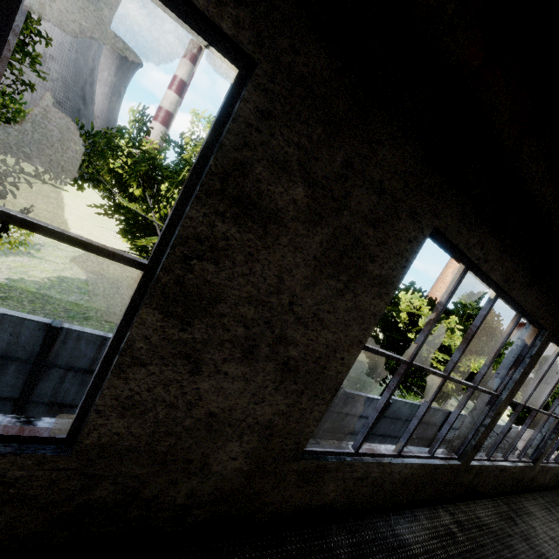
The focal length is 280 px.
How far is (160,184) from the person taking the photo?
1122 cm

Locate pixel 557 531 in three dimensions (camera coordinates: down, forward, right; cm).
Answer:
(571, 633, 630)

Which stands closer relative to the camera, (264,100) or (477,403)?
(264,100)

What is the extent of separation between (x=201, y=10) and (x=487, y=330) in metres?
23.6

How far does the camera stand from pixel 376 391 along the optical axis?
965 inches

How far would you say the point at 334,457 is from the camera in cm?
317

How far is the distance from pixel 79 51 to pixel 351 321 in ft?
246

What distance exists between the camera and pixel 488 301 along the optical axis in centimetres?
363

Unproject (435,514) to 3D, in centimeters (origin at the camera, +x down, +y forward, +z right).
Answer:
(394, 468, 261)

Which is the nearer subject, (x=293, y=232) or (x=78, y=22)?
(x=293, y=232)

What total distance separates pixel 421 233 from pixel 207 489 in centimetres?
294

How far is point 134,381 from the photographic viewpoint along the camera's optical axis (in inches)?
71.9

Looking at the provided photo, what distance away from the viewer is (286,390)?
2441 millimetres

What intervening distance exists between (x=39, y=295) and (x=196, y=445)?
15.0 m

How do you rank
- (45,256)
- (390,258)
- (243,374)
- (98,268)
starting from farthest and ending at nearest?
(98,268)
(45,256)
(390,258)
(243,374)

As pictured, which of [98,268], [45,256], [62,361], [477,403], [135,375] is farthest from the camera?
[98,268]

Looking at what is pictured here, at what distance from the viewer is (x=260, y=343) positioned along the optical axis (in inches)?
84.9

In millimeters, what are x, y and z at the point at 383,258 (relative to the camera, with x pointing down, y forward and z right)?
(-185, 2412, 893)

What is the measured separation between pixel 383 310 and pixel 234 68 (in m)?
2.20

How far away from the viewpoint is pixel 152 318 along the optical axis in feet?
5.71

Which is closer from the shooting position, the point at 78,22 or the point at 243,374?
the point at 243,374

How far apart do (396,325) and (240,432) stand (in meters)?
15.8

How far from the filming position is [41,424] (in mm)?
1898
